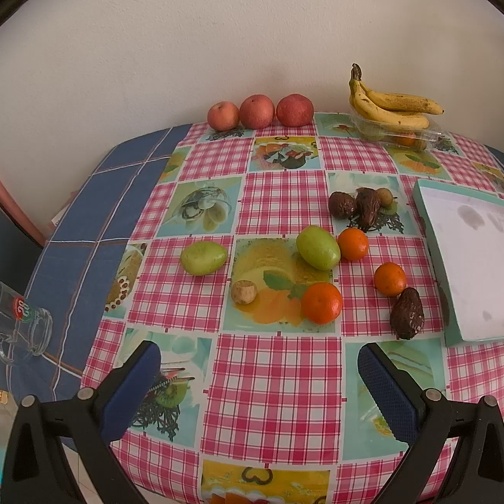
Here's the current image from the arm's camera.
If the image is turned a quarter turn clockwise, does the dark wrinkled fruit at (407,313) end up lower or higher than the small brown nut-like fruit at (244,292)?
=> lower
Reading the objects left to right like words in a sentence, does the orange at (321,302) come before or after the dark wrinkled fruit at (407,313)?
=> before
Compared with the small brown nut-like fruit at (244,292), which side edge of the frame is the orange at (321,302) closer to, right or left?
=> right
